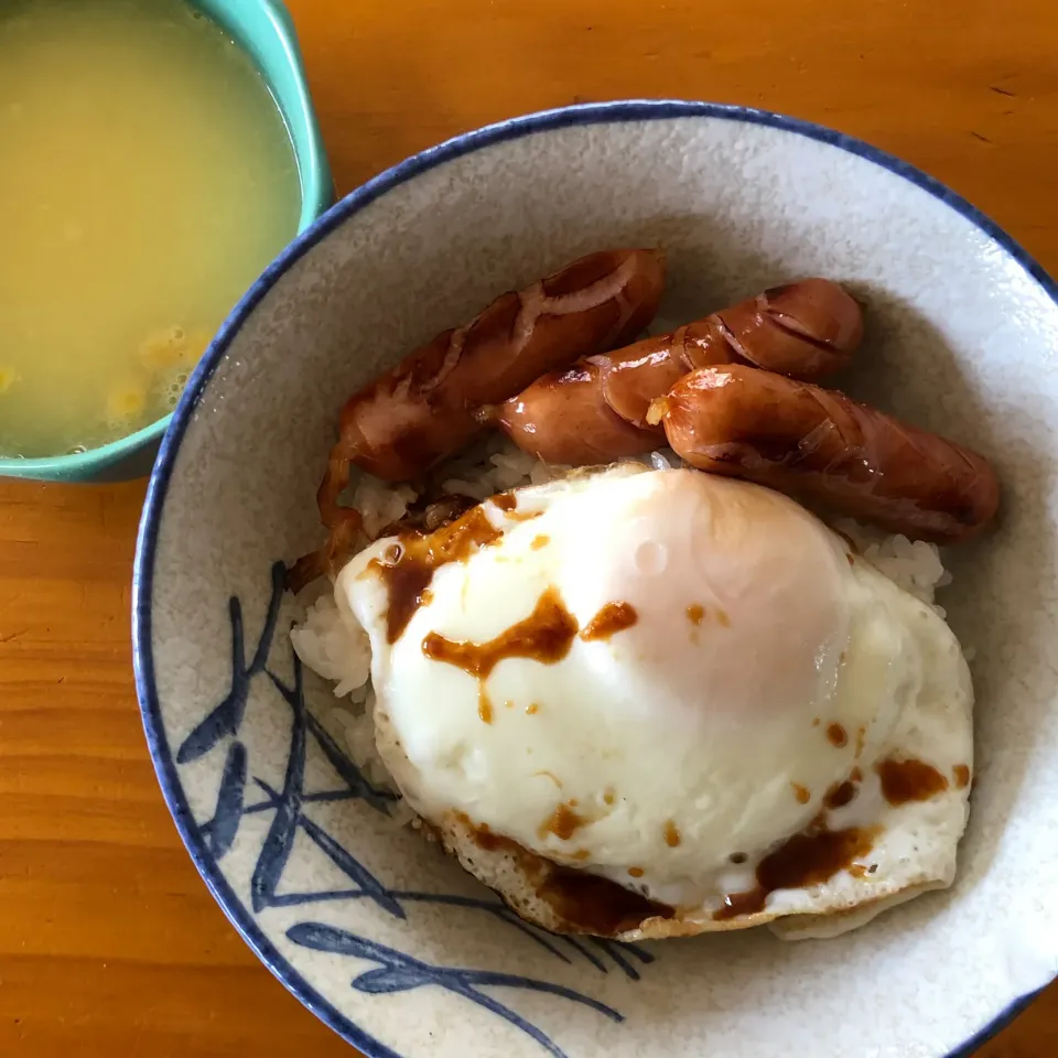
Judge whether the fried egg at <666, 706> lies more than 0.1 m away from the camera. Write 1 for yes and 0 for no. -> 1
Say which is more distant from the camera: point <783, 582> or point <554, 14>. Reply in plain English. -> Point <554, 14> is further away.
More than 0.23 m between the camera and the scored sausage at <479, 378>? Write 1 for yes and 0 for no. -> 1
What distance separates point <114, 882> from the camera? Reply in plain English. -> Approximately 0.311 m.
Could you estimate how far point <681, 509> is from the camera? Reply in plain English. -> Depth: 0.275 m.
